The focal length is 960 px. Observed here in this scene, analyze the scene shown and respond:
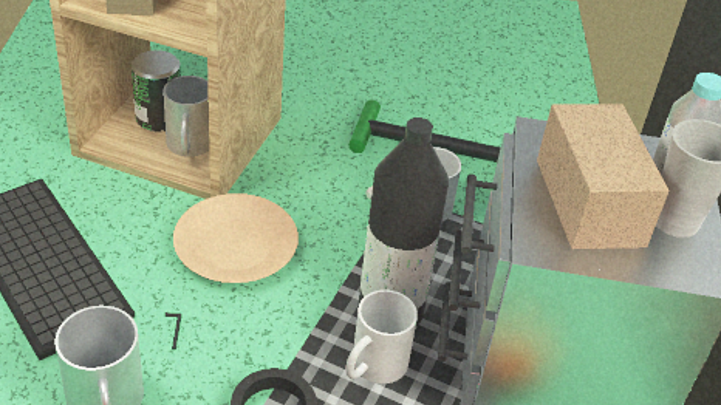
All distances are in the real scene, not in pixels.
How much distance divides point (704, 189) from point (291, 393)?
1.752ft

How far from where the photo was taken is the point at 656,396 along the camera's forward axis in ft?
3.512

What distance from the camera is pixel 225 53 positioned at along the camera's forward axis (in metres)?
1.256

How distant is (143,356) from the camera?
47.39 inches

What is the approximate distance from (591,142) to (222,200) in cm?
59.6

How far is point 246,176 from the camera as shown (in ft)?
4.793

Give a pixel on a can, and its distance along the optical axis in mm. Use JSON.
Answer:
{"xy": [152, 87], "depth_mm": 1433}

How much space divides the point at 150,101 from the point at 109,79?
81mm

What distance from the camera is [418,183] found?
1.100 meters

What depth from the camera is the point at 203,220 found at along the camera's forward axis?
1.371 meters

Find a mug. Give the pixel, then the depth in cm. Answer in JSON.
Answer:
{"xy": [98, 348], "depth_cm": 116.3}

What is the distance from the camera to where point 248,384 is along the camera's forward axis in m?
1.158

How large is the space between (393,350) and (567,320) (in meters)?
0.236

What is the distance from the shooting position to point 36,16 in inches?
68.15

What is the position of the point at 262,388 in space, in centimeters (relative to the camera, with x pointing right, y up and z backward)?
(-12.0, -22.5, -117.9)

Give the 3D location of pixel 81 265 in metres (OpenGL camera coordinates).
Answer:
(-0.373, -0.084, -1.281)
